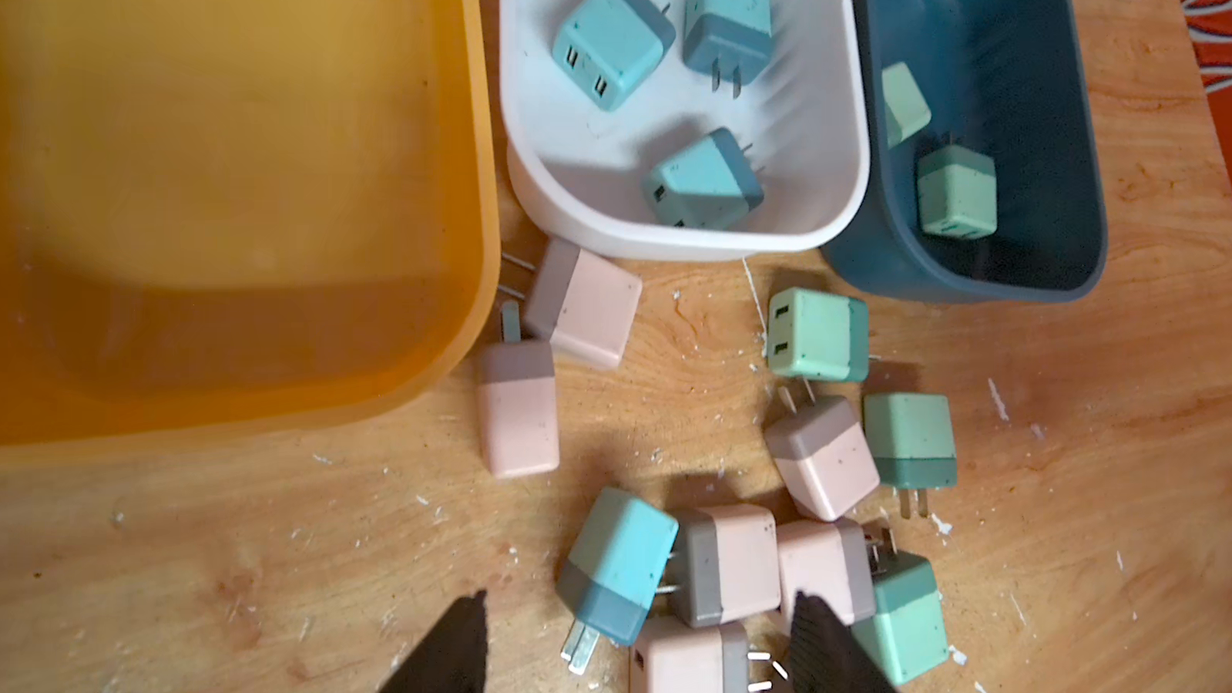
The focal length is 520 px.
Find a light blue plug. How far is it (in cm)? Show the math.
Location: (616, 38)
Opposite edges: (574, 81), (652, 3)
Size in the image = √((652 - 574)² + (81 - 3)²) = 110 px
Real size ≈ 5.0 cm
Distance from the camera = focal length × real size / size in the image = 520 × 5.0 / 110 = 23.6 cm
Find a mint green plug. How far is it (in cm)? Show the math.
Location: (955, 173)
Opposite edges: (918, 191), (996, 191)
Size in the image = 996 - 918 = 78 px
Real size ≈ 4.5 cm
Distance from the camera = focal length × real size / size in the image = 520 × 4.5 / 78 = 30.0 cm
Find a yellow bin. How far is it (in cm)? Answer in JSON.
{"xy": [195, 247], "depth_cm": 19.2}
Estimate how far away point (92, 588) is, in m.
0.169
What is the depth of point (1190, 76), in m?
0.493
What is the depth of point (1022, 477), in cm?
32.7
